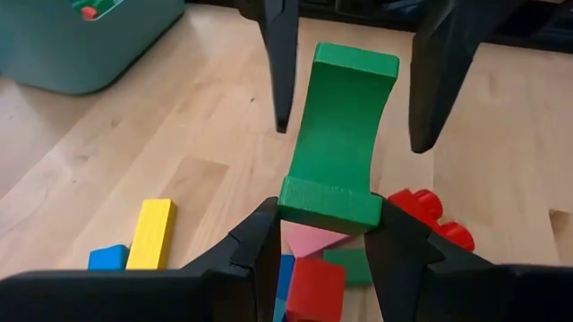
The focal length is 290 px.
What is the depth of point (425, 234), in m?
0.07
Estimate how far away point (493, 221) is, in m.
0.24
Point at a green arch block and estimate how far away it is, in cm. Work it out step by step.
Location: (338, 148)
Edges: (325, 228), (360, 49)
Size in pixels = sqrt((360 - 325)**2 + (228 - 49)**2) = 182 px
Actual size ~ 6.2 cm
Distance = focal length * actual size / size in pixels = 290 * 6.2 / 182 = 9.9 cm
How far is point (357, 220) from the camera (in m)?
0.08
